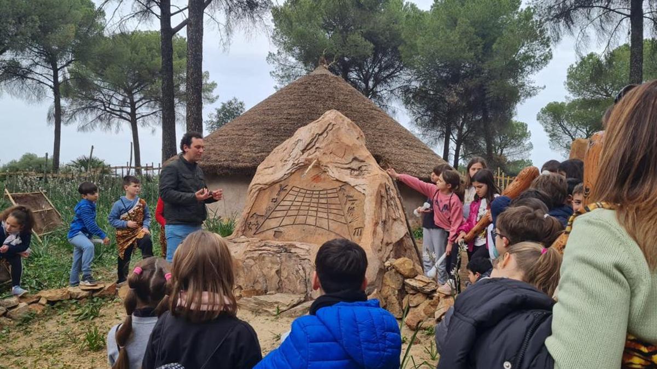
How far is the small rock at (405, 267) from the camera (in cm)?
403.1
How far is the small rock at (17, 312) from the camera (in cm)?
429.7
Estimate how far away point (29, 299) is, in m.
4.539
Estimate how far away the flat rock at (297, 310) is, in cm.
400.8
